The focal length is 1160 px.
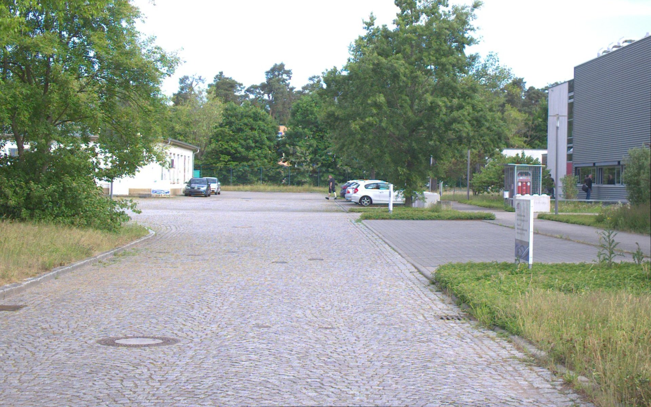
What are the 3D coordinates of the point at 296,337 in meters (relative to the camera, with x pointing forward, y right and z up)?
(11.85, -0.27, -1.40)

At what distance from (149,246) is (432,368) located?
1708 centimetres

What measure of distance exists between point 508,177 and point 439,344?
5796 cm

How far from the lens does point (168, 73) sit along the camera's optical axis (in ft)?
84.0

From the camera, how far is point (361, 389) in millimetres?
8715

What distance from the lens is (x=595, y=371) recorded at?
827 cm

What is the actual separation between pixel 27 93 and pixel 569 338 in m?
16.7

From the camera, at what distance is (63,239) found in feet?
70.2

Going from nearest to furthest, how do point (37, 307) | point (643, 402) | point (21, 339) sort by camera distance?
point (643, 402) → point (21, 339) → point (37, 307)

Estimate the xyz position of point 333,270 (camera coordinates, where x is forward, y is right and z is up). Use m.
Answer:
(20.31, 0.18, -1.23)

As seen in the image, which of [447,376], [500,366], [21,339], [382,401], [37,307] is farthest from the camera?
[37,307]

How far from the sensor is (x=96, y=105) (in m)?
25.1

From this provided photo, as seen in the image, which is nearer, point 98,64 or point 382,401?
point 382,401

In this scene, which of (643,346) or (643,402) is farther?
(643,346)

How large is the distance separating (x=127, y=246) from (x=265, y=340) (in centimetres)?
1400

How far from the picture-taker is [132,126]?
92.4ft

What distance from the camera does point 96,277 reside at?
1851cm

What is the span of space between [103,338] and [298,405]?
4.04m

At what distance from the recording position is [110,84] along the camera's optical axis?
2842 centimetres

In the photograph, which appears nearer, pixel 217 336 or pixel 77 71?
pixel 217 336

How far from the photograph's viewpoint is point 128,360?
10.1 m

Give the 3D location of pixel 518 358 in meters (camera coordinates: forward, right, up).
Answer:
(10.67, 1.79, -1.45)

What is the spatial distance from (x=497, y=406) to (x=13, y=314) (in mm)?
7346
